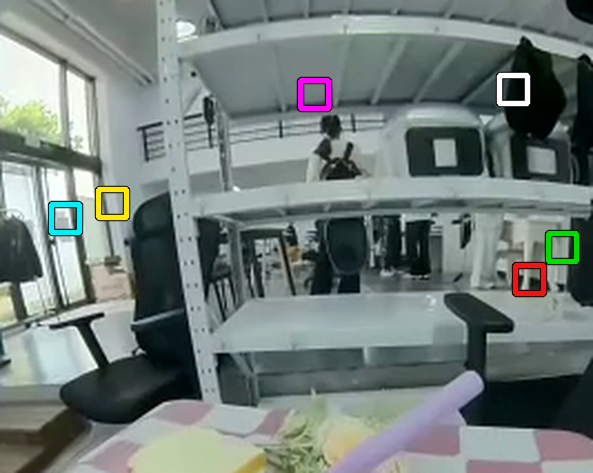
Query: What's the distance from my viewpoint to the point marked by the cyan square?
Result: I'd estimate 4.9 meters.
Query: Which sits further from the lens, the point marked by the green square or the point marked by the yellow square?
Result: The farther one is the point marked by the yellow square.
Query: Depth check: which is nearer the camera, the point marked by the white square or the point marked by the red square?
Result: The point marked by the white square is closer to the camera.
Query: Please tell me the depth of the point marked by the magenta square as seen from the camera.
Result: Around 1.3 meters.
